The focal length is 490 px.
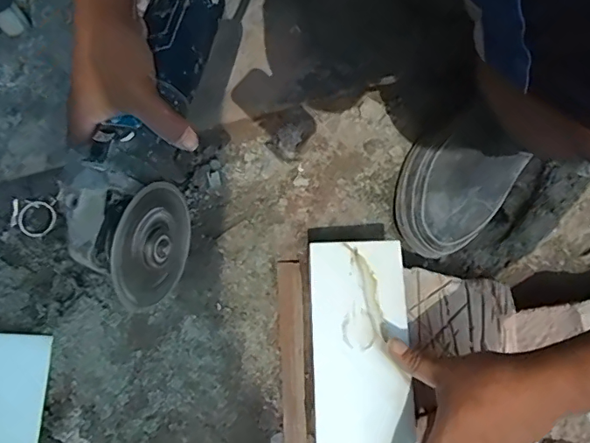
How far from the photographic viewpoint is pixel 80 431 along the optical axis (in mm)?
487

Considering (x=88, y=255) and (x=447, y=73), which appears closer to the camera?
(x=88, y=255)

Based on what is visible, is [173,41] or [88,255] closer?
[88,255]

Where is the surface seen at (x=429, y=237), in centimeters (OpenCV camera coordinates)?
(14.2, 1.7, 52.1)

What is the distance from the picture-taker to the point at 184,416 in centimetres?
50.4

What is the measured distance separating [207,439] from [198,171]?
289mm

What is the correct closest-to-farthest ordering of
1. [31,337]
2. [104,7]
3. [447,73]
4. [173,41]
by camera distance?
[104,7], [173,41], [31,337], [447,73]

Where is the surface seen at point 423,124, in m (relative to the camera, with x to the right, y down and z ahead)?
(0.150, -0.113, 0.576)

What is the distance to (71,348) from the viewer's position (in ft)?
1.614

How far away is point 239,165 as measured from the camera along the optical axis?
1.905 ft

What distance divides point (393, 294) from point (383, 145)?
193mm

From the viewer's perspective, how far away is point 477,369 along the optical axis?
362 millimetres

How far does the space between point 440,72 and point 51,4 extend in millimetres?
493

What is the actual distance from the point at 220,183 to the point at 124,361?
0.707ft

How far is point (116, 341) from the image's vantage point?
50.1 cm

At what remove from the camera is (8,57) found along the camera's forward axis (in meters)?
0.593

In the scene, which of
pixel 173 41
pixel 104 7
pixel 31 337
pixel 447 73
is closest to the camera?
pixel 104 7

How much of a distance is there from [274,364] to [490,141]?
1.083 feet

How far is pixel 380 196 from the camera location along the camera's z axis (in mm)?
568

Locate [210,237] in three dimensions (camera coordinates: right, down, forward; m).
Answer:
(-0.094, 0.018, 0.543)

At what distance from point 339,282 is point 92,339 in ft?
0.844

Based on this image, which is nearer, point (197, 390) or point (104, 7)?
point (104, 7)

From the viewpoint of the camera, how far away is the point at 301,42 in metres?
0.583
